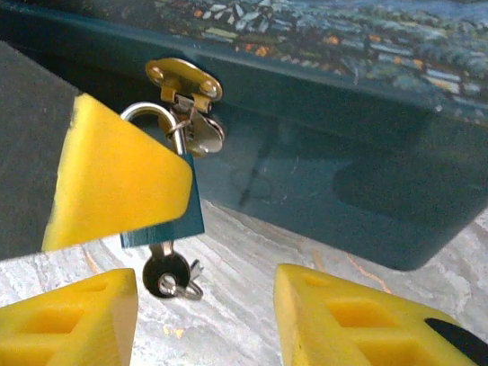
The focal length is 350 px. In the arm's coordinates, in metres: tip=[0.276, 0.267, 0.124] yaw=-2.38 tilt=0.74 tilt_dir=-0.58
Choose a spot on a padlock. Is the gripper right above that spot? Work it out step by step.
Padlock: pixel (173, 227)
Where the gripper would land: (244, 265)
Gap right in the picture ≈ -0.009 m
Gap up in the picture ≈ 0.015 m
Picture right, in the arm's axes = (cos(yaw), sin(yaw)) = (cos(-2.38), sin(-2.38)) = (-0.724, -0.690)
Picture up, in the arm's axes = (-sin(yaw), cos(yaw)) = (0.690, -0.724)
Move = gap right × picture right + gap up × picture up = -0.009 × (-0.724, -0.690) + 0.015 × (0.690, -0.724) = (0.017, -0.005) m
New position = tip + move = (0.276, 0.267) + (0.017, -0.005) = (0.293, 0.262) m
Length of the move = √(0.017² + (-0.005)²) = 0.018 m
Lined up (within 0.02 m)? 0.018 < 0.02, so yes
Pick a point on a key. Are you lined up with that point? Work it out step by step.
Key: pixel (164, 276)
Where the gripper would land: (244, 265)
Gap right in the picture ≈ -0.013 m
Gap up in the picture ≈ 0.002 m
Picture right, in the arm's axes = (cos(yaw), sin(yaw)) = (cos(-2.38), sin(-2.38)) = (-0.724, -0.690)
Picture up, in the arm's axes = (-sin(yaw), cos(yaw)) = (0.690, -0.724)
Move = gap right × picture right + gap up × picture up = -0.013 × (-0.724, -0.690) + 0.002 × (0.690, -0.724) = (0.011, 0.008) m
New position = tip + move = (0.276, 0.267) + (0.011, 0.008) = (0.287, 0.275) m
Length of the move = √(0.011² + 0.008²) = 0.014 m
Lined up (within 0.02 m)? 0.014 < 0.02, so yes
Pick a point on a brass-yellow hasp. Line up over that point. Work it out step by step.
Brass-yellow hasp: pixel (181, 77)
Where the gripper would land: (244, 265)
Gap right in the picture ≈ -0.005 m
Gap up in the picture ≈ 0.059 m
Picture right, in the arm's axes = (cos(yaw), sin(yaw)) = (cos(-2.38), sin(-2.38)) = (-0.724, -0.690)
Picture up, in the arm's axes = (-sin(yaw), cos(yaw)) = (0.690, -0.724)
Move = gap right × picture right + gap up × picture up = -0.005 × (-0.724, -0.690) + 0.059 × (0.690, -0.724) = (0.044, -0.039) m
New position = tip + move = (0.276, 0.267) + (0.044, -0.039) = (0.320, 0.228) m
Length of the move = √(0.044² + (-0.039)²) = 0.059 m
Lined up before the move (within 0.02 m)? 0.059 ≥ 0.02, so no
